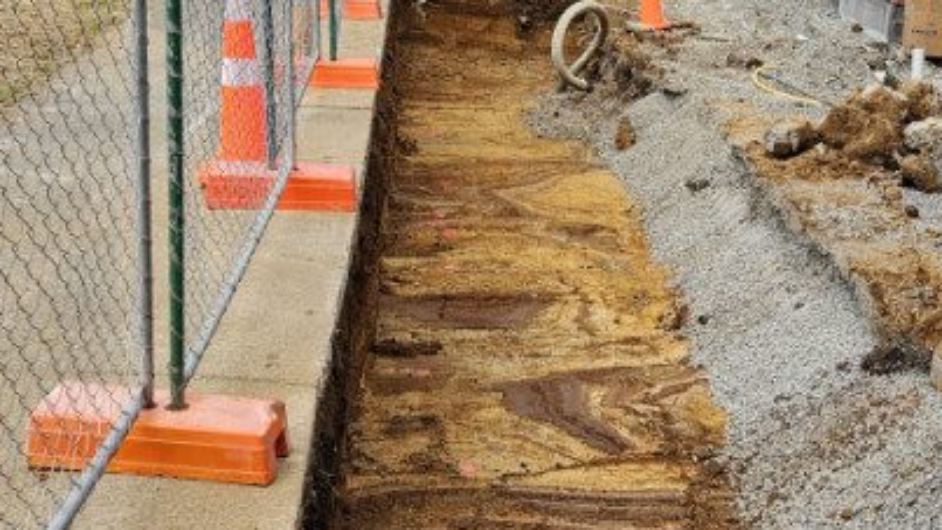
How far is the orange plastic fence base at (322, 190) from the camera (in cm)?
611.7
